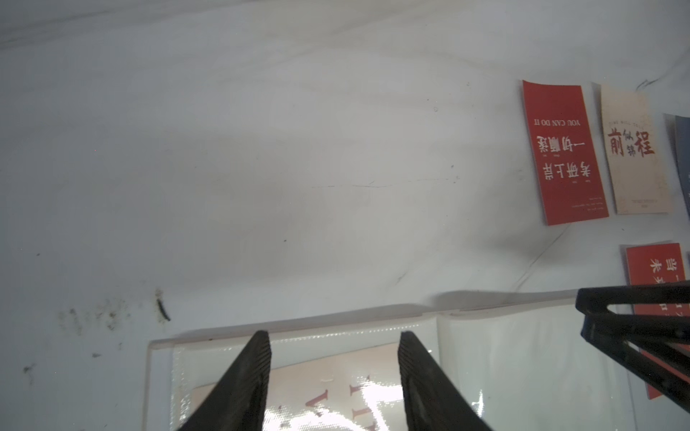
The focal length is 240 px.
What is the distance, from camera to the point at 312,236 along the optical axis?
17.9 centimetres

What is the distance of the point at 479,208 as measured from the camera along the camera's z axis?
220 mm

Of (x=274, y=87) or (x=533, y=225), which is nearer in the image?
(x=274, y=87)

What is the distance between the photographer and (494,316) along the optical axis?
0.200 meters

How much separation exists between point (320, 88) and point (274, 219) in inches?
4.19

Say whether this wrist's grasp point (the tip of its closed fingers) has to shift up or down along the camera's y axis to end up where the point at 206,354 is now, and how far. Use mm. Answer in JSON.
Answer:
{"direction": "down", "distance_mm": 32}

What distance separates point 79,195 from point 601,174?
18.45 inches

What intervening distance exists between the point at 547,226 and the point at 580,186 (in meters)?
0.069

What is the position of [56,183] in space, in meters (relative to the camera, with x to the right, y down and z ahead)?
(-0.172, -0.015, 0.146)

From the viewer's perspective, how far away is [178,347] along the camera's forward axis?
14.7cm

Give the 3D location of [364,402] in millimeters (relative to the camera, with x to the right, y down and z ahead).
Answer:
(15, 122, 164)

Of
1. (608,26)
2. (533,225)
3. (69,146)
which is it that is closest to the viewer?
(69,146)

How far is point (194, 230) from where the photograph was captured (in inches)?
6.33

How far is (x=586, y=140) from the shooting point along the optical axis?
0.269 meters

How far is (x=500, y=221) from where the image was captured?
22.4cm

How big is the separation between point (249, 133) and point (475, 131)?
0.203 metres

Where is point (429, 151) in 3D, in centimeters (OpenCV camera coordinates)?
(7.8, -4.9, 21.5)

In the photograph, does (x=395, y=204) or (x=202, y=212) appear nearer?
(x=202, y=212)

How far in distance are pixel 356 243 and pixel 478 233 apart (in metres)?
0.114

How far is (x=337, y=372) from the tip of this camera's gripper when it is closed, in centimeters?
8.4

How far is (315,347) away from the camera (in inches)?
6.35

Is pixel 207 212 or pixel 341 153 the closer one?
pixel 207 212

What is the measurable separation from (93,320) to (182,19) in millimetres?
197

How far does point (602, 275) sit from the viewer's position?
0.248m

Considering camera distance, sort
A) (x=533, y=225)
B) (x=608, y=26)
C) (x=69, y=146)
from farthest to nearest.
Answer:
1. (x=608, y=26)
2. (x=533, y=225)
3. (x=69, y=146)

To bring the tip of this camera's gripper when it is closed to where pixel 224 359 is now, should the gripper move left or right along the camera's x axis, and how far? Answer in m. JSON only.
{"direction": "left", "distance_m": 0.073}

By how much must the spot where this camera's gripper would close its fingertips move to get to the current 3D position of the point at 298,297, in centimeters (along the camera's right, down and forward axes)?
(-3.1, 0.8, 7.6)
